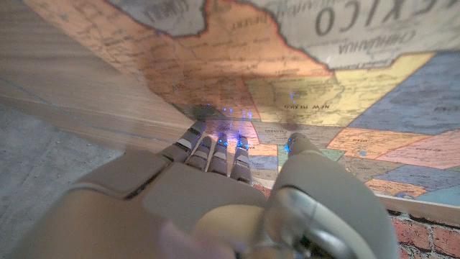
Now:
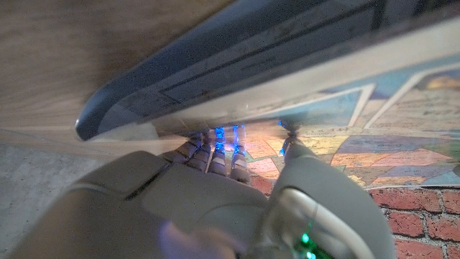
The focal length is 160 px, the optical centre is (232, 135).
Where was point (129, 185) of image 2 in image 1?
on the gripper
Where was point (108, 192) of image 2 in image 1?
on the gripper
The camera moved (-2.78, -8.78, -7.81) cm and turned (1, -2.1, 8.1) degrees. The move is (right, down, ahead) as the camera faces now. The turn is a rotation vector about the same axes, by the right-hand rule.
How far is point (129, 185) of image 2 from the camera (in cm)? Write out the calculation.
Same point in image 1: it moves with the camera, so can't triangulate
Depth ≈ 6.5 cm
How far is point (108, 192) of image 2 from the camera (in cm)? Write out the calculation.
Same point in image 1: it moves with the camera, so can't triangulate
Depth ≈ 6.1 cm
